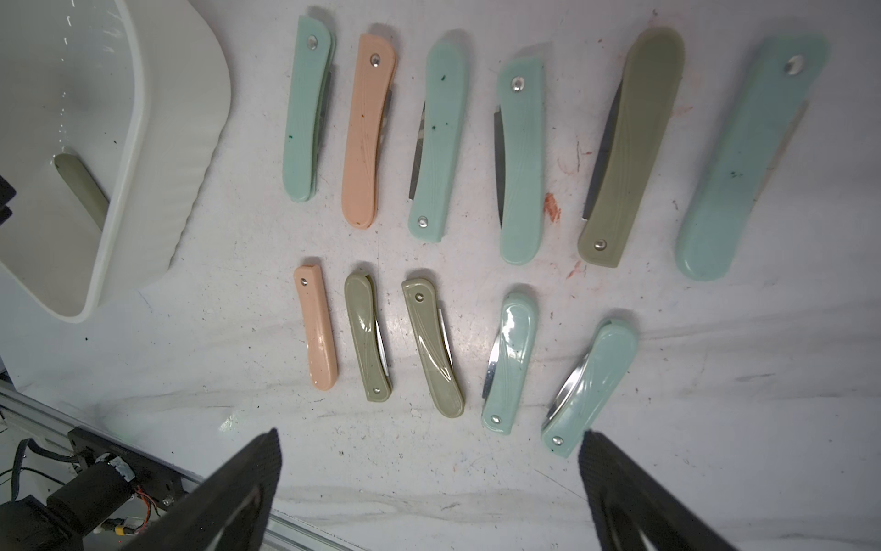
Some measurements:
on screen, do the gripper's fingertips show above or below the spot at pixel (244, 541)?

Above

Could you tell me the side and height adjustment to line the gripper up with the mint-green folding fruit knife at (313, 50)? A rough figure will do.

Left 0.07 m, up 0.12 m

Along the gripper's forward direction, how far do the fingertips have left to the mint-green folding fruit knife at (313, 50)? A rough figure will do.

0.15 m

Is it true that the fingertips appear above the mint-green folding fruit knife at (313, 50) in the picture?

No

